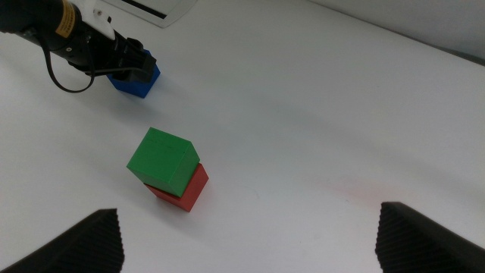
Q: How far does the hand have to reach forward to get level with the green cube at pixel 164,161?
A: 210 mm.
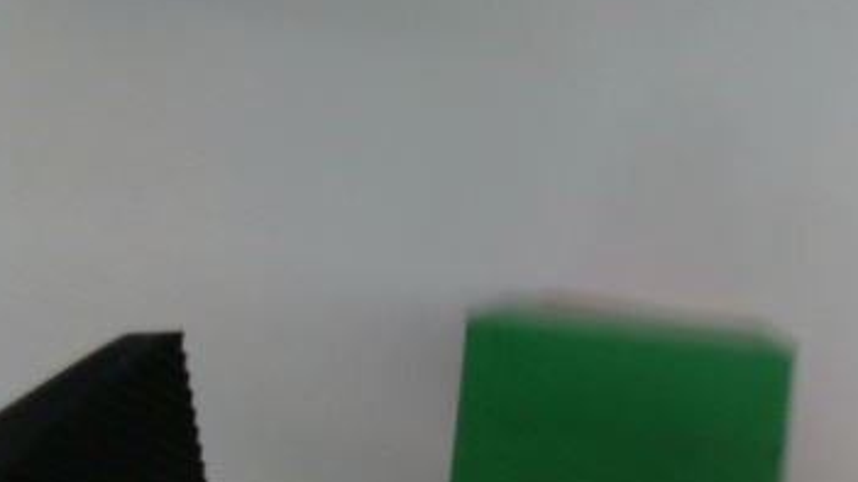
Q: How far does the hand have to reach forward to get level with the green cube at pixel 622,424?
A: 37 mm.
